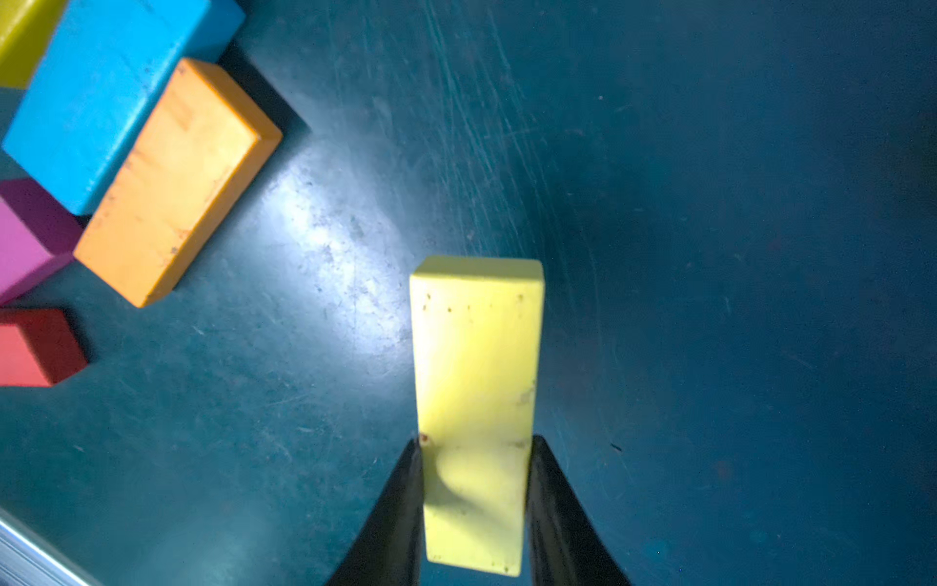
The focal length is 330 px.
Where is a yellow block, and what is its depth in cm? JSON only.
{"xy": [476, 300], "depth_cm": 7.0}
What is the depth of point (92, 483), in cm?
18.6
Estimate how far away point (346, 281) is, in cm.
13.0
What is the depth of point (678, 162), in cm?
10.6
